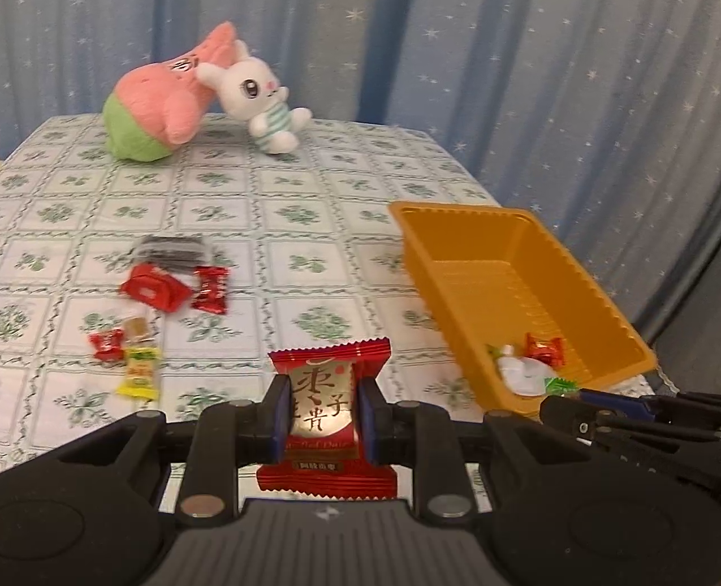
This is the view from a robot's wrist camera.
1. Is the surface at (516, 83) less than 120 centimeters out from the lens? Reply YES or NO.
YES
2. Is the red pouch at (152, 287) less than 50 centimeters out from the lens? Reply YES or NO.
YES
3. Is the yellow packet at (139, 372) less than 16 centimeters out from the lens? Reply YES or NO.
NO
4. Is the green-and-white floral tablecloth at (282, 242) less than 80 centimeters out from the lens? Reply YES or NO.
YES
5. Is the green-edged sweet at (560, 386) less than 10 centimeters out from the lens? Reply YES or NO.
NO
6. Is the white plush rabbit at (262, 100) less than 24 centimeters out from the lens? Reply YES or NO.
NO
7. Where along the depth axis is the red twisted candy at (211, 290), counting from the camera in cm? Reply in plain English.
Depth: 36.5 centimeters.
